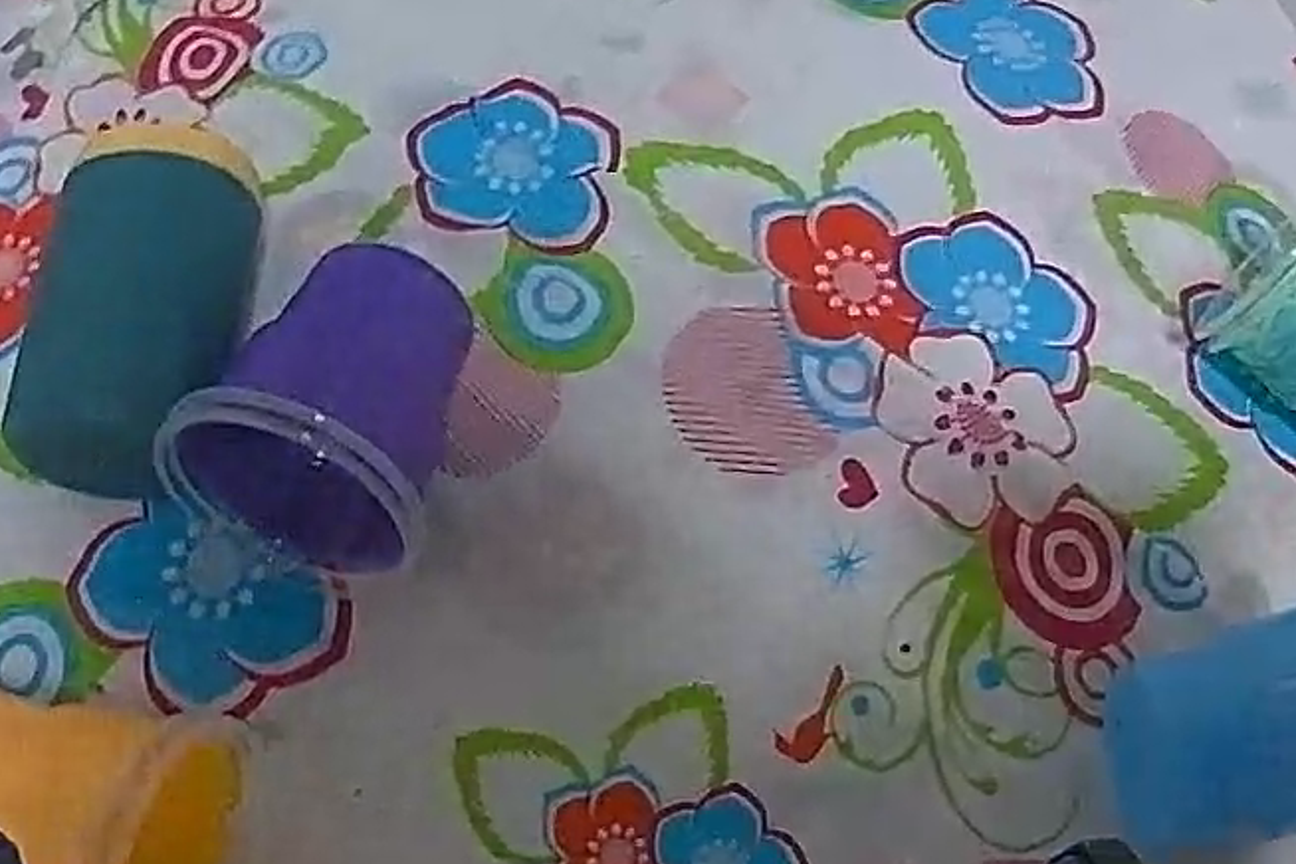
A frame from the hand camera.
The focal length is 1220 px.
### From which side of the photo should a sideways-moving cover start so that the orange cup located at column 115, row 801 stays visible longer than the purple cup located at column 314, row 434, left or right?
right

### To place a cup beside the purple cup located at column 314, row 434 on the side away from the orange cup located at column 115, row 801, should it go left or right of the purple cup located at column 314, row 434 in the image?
right

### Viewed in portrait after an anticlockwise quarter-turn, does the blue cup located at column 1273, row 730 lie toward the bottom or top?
top

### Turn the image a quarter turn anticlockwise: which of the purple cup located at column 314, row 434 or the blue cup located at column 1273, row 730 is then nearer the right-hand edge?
the blue cup

